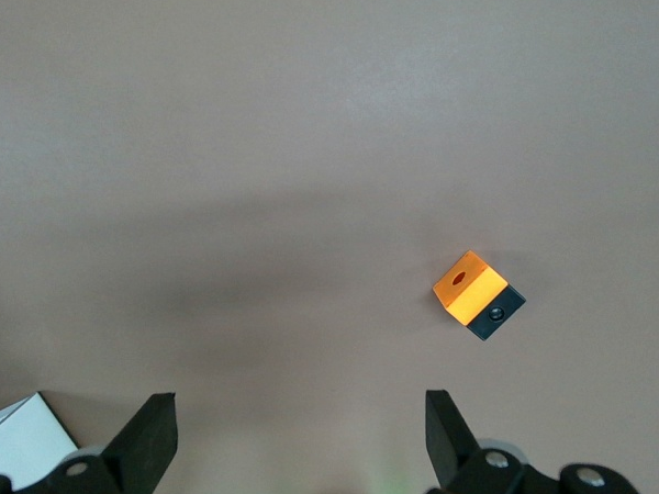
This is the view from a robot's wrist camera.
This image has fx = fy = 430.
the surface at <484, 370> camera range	60.7 centimeters
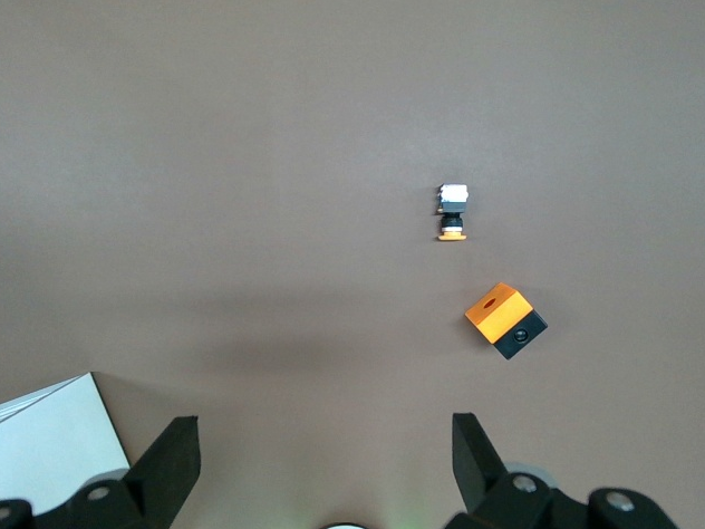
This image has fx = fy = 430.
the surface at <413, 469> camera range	68.1 centimeters
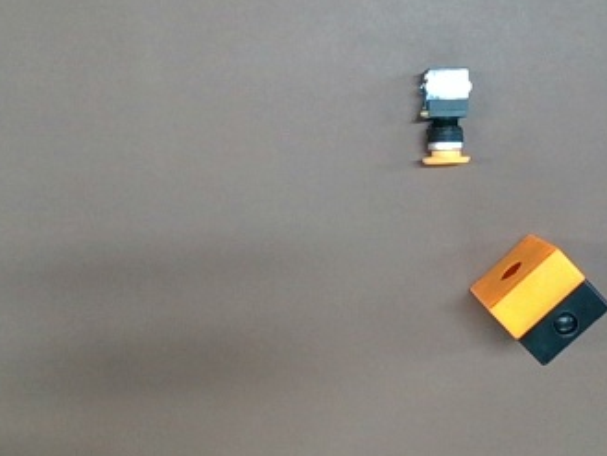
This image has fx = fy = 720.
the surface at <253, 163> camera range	61.9 centimeters
